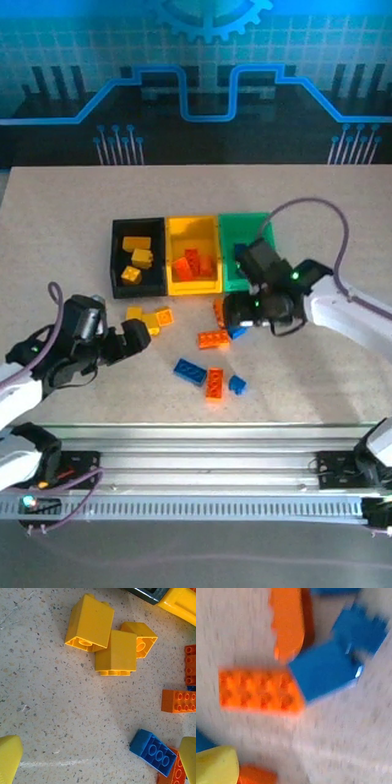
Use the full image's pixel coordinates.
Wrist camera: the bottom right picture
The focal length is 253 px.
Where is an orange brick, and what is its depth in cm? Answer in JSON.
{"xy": [261, 691], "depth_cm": 18.5}
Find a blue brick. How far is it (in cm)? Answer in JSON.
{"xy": [322, 668], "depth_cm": 16.2}
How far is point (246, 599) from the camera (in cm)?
20.1
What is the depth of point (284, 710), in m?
0.182
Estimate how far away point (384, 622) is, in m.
0.156
